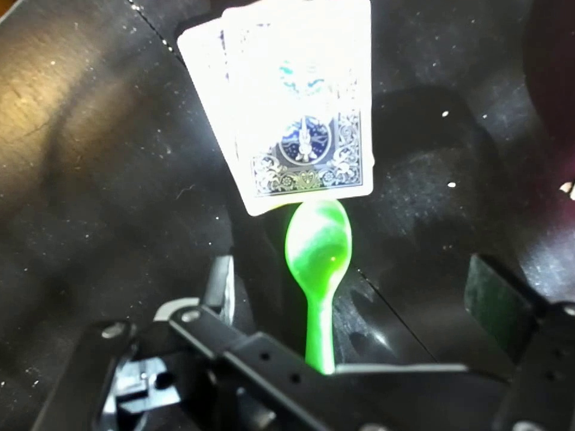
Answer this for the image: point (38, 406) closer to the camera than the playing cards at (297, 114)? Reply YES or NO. NO
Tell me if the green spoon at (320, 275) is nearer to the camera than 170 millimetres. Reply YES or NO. NO
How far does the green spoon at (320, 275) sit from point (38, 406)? 179 millimetres
